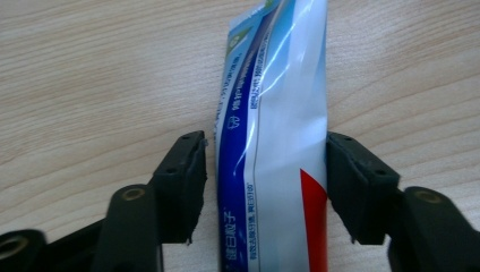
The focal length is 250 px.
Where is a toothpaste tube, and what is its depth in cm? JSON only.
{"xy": [271, 126], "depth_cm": 8.2}
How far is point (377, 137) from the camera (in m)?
0.111
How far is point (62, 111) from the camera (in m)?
0.130
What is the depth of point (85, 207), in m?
0.125
